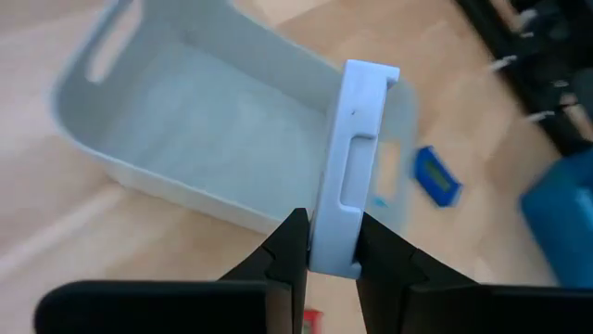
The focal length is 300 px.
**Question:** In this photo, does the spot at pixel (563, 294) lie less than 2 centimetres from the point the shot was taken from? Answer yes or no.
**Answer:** No.

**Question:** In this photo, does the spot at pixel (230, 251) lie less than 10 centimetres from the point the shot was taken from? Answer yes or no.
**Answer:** No.

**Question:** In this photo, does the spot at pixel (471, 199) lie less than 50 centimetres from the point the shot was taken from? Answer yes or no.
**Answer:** Yes.

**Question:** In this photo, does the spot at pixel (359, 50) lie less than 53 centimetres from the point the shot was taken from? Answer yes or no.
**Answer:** Yes.

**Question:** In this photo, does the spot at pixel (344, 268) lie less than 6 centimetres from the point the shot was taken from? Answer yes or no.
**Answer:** No.

